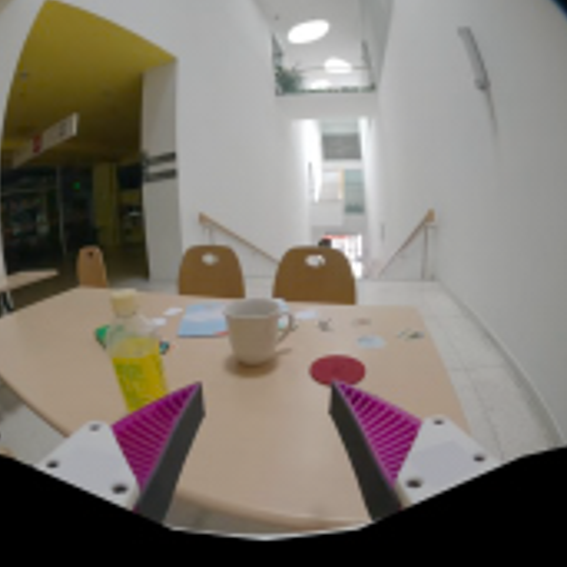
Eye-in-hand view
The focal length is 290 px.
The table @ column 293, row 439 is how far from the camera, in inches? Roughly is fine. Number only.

12

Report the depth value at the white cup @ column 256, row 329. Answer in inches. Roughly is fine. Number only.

17

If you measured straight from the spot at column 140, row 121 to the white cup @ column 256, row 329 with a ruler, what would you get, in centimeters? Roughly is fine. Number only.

647

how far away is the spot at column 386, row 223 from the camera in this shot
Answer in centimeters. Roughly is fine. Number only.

659

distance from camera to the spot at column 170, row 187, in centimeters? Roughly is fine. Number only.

344

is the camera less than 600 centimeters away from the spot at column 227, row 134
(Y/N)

Y.

